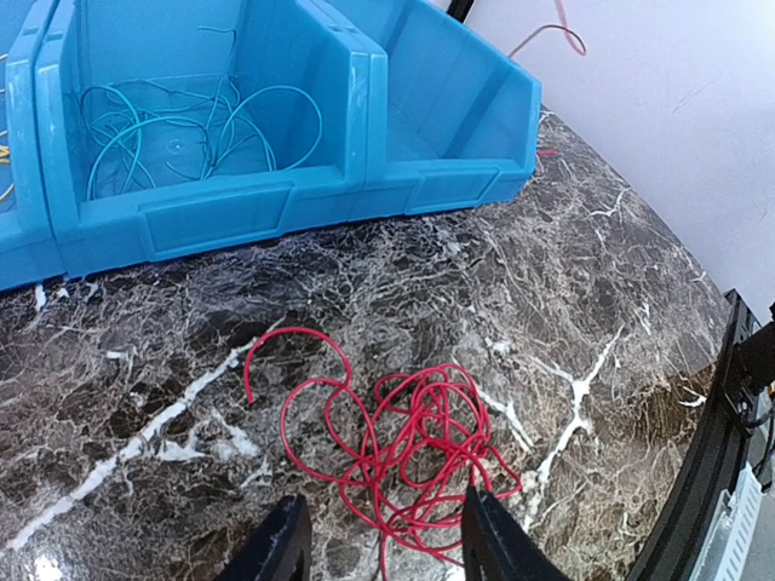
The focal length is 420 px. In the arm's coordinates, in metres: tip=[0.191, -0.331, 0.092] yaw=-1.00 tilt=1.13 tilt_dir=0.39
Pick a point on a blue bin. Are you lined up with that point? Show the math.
Blue bin: pixel (30, 259)
Spot straight below the gripper: (317, 537)
Error right in the image ≈ -0.144 m
Error up in the image ≈ 0.079 m
Image right, in the arm's axes = (cos(yaw), sin(yaw)) = (cos(-1.00), sin(-1.00)) = (0.540, -0.841)
Image up, in the arm's axes = (-sin(yaw), cos(yaw)) = (0.841, 0.540)
Move = error right × image right + error up × image up = -0.144 × (0.540, -0.841) + 0.079 × (0.841, 0.540) = (-0.011, 0.164) m
New position = tip + move = (0.191, -0.331) + (-0.011, 0.164) = (0.180, -0.167) m
Length of the move = √((-0.011)² + 0.164²) = 0.164 m
Lined up (within 0.02 m)? 0.164 ≥ 0.02, so no
